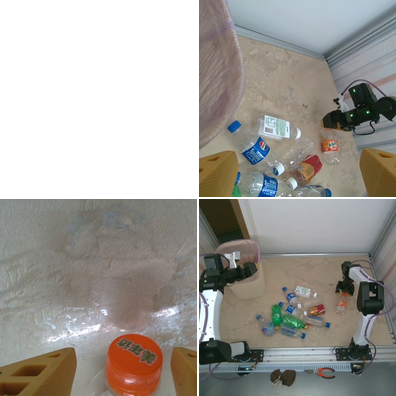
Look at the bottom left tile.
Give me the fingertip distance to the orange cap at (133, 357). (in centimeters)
1.3 centimeters

